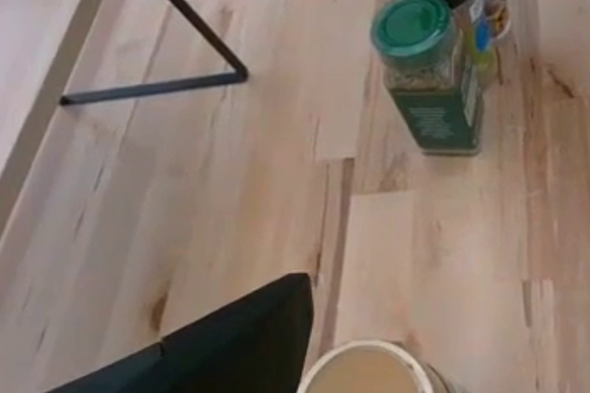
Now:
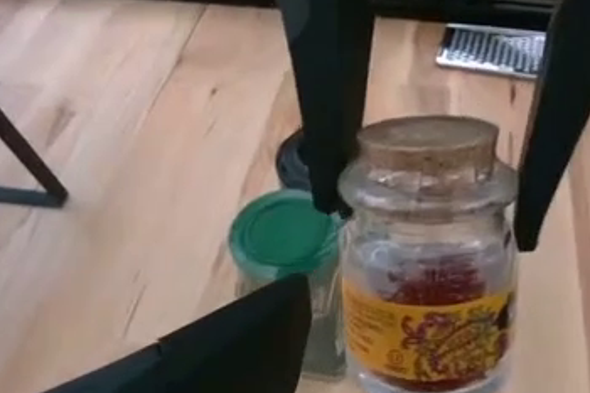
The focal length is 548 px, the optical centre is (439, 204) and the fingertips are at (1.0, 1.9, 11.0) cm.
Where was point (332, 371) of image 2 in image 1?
[469, 144]
